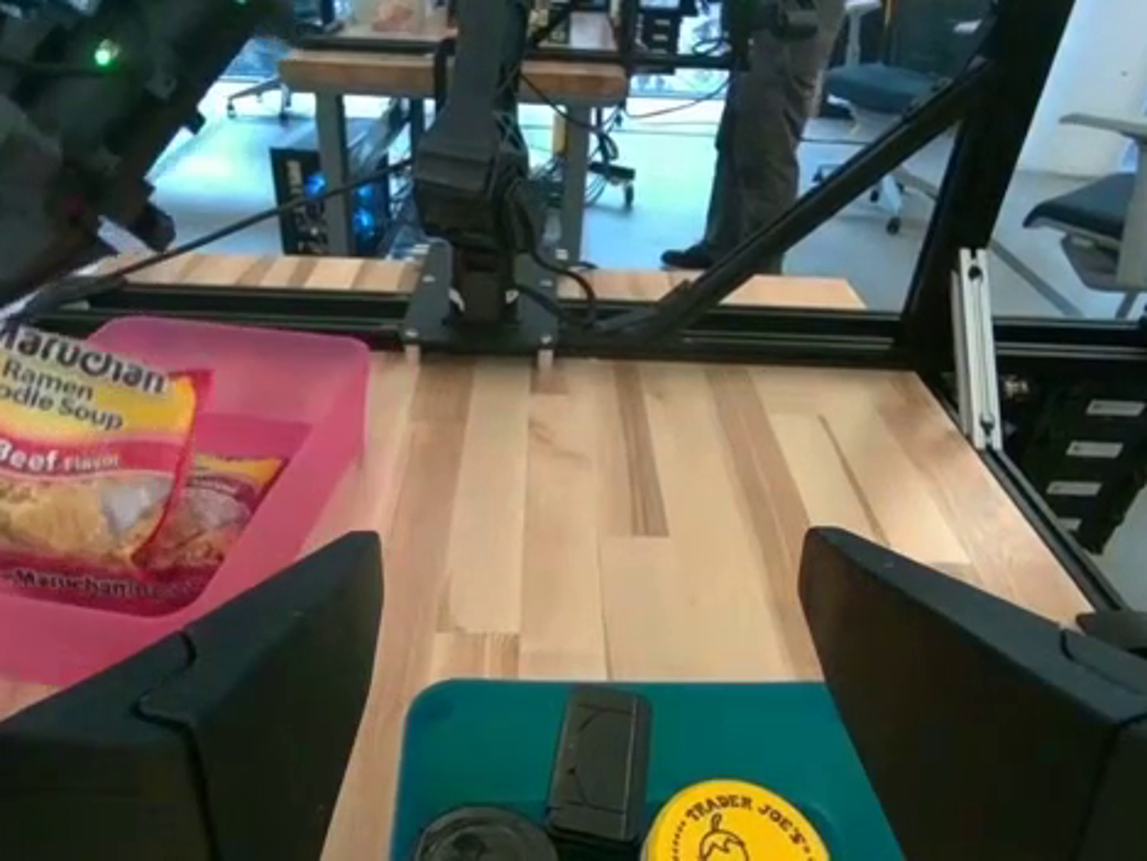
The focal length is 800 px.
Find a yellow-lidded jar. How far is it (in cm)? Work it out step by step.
Location: (727, 823)
Edge pixels: (656, 820), (808, 820)
Size in the image = 808 − 656 = 152 px
Real size ≈ 4.1 cm
Distance = focal length × real size / size in the image = 800 × 4.1 / 152 = 21.6 cm
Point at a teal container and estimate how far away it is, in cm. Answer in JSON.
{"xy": [759, 735], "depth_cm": 31.4}
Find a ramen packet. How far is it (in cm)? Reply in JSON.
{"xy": [20, 448], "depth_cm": 35.3}
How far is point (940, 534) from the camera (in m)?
0.486
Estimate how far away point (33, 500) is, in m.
0.347
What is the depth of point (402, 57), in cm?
173.0
